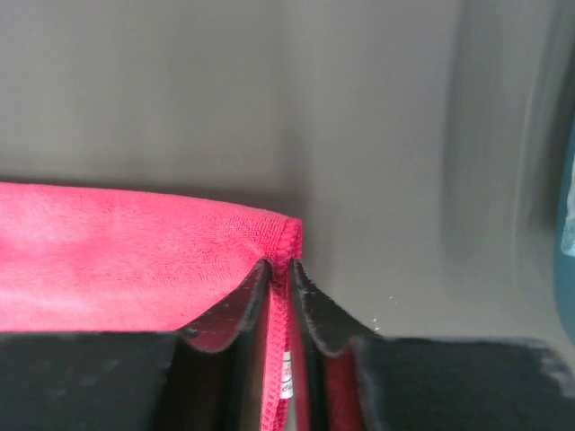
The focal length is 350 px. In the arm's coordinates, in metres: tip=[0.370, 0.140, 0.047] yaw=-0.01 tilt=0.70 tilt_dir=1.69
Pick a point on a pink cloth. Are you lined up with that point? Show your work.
Pink cloth: at (94, 259)
Spot straight below the gripper: (278, 266)
Gap right in the picture ≈ -0.090 m
Gap up in the picture ≈ -0.005 m
Picture right, in the arm's axes = (cos(yaw), sin(yaw)) = (cos(-0.01), sin(-0.01)) = (1.000, -0.010)
Picture up, in the arm's axes = (-sin(yaw), cos(yaw)) = (0.010, 1.000)
Move = gap right × picture right + gap up × picture up = -0.090 × (1.000, -0.010) + (-0.005) × (0.010, 1.000) = (-0.090, -0.004) m
Goal = tip + move = (0.370, 0.140) + (-0.090, -0.004) = (0.280, 0.136) m
Length of the move = √((-0.090)² + (-0.004)²) = 0.090 m
Lined up (within 0.02 m)? 0.090 ≥ 0.02, so no
